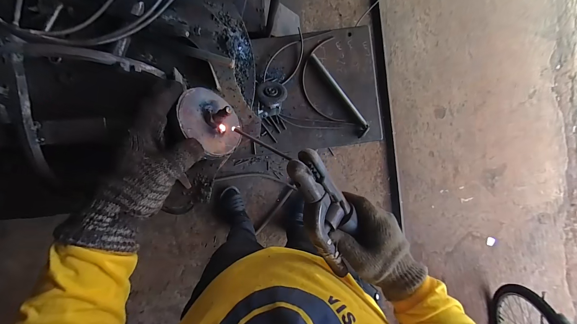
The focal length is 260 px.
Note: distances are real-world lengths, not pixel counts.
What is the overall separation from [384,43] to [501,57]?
0.762 meters

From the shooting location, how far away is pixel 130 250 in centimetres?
27.3

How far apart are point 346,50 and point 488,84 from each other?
3.597 ft

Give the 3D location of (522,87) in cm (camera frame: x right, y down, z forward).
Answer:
(128.9, -40.9, 141.3)

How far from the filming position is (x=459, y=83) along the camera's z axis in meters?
1.295

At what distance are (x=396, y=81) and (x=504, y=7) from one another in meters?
0.780

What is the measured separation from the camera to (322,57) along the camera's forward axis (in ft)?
2.333

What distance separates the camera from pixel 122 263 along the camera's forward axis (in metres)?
0.267

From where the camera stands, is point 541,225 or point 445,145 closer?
point 445,145

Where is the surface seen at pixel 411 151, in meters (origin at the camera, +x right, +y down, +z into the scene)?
(0.610, -0.052, 1.271)

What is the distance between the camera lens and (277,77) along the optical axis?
2.334 feet

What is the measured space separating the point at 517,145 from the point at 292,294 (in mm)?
1728

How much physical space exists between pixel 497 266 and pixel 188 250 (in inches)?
63.88

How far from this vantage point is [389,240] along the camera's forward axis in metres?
0.324

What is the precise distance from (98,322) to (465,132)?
1.587 m

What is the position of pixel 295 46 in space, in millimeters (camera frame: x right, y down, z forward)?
(20, -317, 702)

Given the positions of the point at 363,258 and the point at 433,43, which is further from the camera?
the point at 433,43

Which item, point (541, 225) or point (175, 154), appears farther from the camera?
point (541, 225)

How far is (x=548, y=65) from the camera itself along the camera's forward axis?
1465 millimetres

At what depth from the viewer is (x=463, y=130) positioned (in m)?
1.338

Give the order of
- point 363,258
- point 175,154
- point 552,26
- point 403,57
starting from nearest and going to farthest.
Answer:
1. point 175,154
2. point 363,258
3. point 403,57
4. point 552,26

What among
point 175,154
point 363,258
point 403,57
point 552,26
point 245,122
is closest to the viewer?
point 175,154

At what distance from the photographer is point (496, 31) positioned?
54.30 inches
